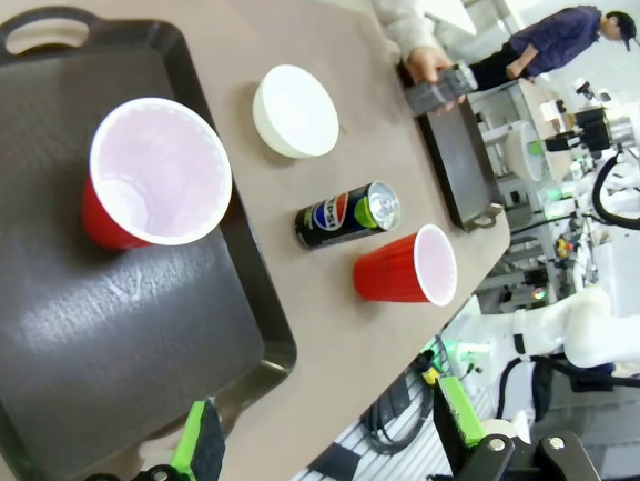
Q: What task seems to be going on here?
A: Moving tableware onto a tray
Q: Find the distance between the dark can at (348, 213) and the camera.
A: About 41.1 centimetres
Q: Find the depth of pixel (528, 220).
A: About 229.5 centimetres
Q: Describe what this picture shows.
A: A gripper's green-and-black fingers reach toward a table holding dark trays, cups, a white bowl and a drink can, with a person and robotic equipment in the background.
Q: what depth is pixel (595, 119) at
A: About 61.2 centimetres
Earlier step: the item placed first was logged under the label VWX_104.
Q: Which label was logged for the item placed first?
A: VWX_104
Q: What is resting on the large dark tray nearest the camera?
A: A red cup with a white inside is on the tray.
